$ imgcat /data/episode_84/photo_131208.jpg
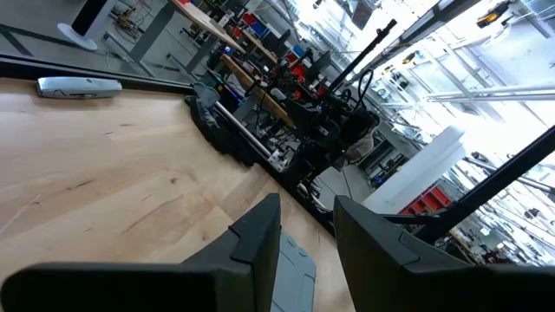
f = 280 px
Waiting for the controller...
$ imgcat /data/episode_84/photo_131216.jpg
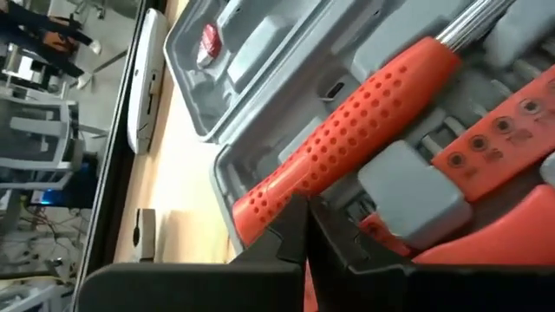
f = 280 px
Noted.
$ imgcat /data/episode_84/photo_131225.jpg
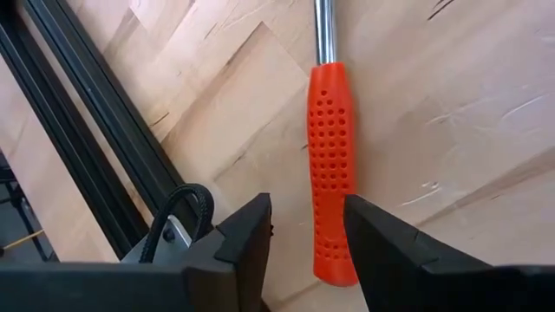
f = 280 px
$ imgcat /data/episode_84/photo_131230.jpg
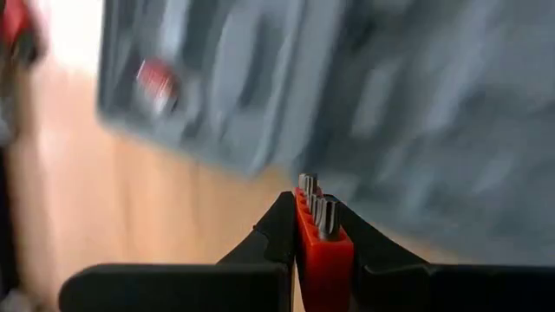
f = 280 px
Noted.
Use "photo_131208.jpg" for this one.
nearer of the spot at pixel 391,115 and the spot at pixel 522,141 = The spot at pixel 522,141
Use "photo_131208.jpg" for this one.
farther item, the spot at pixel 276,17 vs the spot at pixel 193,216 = The spot at pixel 276,17
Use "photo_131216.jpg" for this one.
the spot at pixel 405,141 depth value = 0.10 meters
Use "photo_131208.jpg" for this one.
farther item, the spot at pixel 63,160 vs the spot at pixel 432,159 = The spot at pixel 432,159
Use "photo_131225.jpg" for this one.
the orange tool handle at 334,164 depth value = 0.13 meters
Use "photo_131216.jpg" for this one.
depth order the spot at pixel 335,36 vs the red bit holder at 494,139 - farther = The spot at pixel 335,36
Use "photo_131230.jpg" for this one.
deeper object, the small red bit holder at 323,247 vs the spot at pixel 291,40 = The spot at pixel 291,40
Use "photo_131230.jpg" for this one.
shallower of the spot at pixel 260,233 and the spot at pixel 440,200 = The spot at pixel 260,233
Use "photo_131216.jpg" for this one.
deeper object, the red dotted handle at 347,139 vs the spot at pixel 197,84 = The spot at pixel 197,84
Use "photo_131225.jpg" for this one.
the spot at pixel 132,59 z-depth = 0.20 meters
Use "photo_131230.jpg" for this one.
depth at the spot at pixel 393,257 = 0.06 meters
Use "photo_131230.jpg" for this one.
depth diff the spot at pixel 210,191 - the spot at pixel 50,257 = -0.09 meters
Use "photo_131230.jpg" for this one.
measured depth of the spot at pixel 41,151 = 0.24 meters
